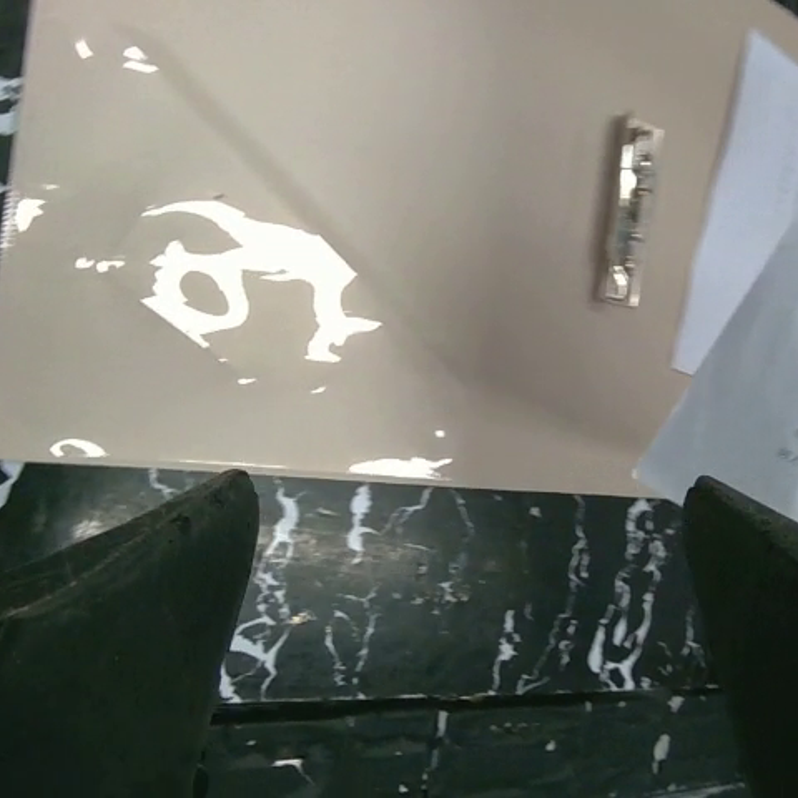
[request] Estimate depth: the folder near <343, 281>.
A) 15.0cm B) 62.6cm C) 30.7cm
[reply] C
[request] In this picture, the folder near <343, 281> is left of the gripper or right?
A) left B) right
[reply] A
